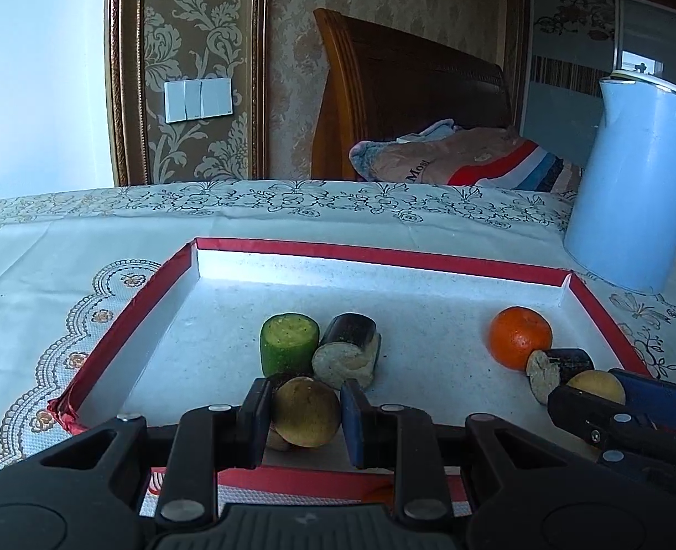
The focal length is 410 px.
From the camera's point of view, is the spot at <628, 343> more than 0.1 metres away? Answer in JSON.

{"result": true}

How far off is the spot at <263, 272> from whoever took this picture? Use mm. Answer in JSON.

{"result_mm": 319}

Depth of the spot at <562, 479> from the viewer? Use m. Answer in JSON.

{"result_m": 0.062}

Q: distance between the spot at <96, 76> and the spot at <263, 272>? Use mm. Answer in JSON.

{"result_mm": 627}

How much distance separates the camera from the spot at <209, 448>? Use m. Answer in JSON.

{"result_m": 0.079}

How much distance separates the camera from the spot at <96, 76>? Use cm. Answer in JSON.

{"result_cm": 62.5}

